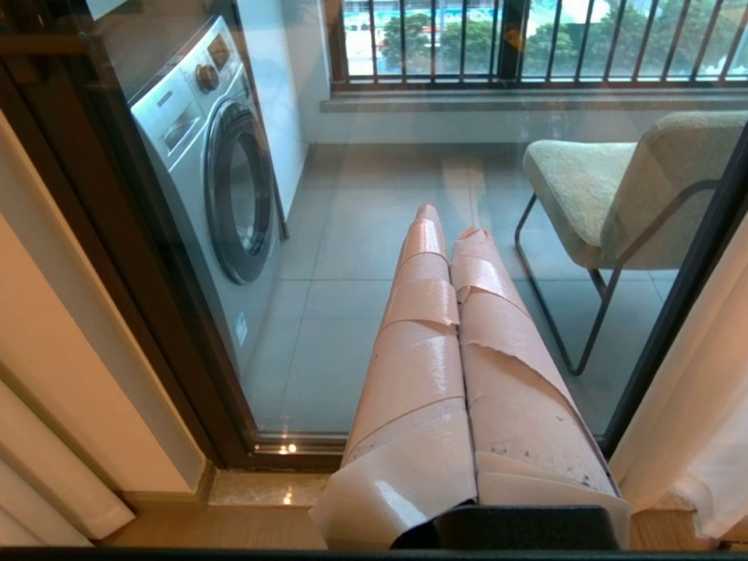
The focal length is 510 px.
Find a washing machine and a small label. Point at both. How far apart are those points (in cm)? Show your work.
Washing machine: pixel (197, 118), depth: about 72.5 cm
Small label: pixel (242, 320), depth: about 104.1 cm
Gap across the image: about 31.2 cm
Depth gap = 104.1 - 72.5 = 31.6 cm
Total distance = sqrt(gap across the image^2 + depth gap^2) = sqrt(31.2^2 + 31.6^2) = 44.4 cm
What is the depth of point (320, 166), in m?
0.781
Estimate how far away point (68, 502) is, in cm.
104.5
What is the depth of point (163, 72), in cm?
68.4
